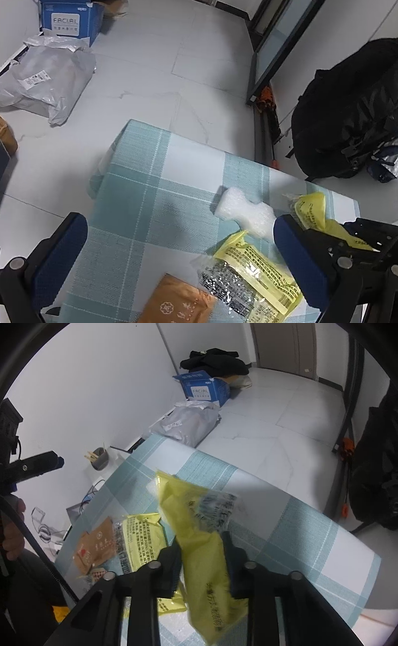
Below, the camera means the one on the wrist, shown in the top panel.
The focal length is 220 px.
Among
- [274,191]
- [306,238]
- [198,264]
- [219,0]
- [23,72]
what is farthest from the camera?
[219,0]

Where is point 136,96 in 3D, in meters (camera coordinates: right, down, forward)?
(-0.254, -0.270, 0.862)

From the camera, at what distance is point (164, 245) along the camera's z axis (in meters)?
0.21

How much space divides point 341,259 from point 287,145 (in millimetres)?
876

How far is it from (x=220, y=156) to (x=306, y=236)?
20.6cm

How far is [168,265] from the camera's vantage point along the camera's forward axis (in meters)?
0.20

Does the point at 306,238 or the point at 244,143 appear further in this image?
the point at 244,143

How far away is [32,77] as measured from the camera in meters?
0.56

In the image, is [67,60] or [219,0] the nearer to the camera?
[67,60]

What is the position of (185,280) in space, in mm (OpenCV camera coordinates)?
(-11, 118, 197)

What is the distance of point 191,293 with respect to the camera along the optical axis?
0.19m

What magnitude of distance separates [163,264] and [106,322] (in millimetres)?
82

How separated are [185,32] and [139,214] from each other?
1.43 metres

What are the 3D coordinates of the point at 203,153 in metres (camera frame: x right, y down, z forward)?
(0.005, -0.010, 0.280)

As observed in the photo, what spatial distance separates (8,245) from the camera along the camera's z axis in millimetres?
417

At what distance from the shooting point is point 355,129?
0.40 meters

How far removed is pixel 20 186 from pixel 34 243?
0.18m

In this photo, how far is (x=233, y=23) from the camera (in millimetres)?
1715

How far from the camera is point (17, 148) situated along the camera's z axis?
1.827 feet

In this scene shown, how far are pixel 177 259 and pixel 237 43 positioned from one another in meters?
1.64

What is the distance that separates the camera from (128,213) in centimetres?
21.0

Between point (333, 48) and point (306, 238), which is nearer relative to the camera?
point (306, 238)

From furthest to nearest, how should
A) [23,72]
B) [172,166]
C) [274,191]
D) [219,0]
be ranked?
[219,0] > [23,72] > [274,191] > [172,166]
